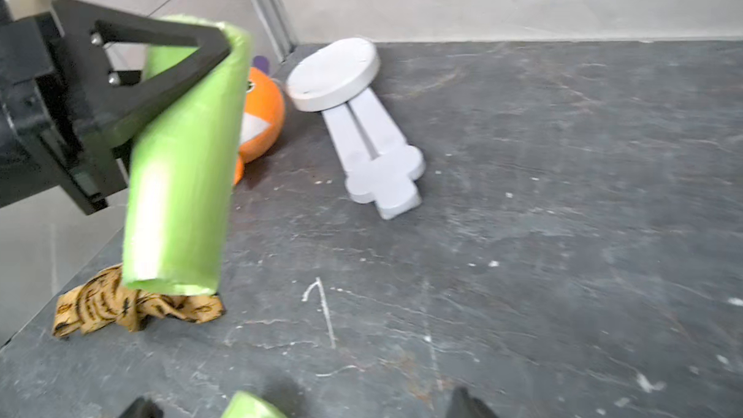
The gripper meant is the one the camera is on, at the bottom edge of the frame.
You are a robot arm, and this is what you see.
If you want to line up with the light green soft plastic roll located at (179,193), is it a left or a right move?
left
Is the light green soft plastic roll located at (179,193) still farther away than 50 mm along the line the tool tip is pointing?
yes
